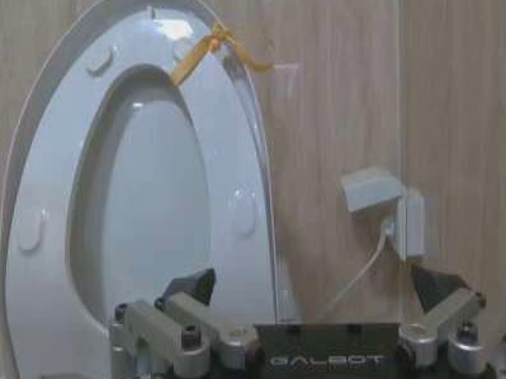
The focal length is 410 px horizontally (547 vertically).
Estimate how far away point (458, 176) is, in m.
0.66
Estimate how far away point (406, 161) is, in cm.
91.6
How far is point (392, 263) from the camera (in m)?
0.95
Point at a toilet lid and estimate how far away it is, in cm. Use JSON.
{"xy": [138, 189], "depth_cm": 63.3}
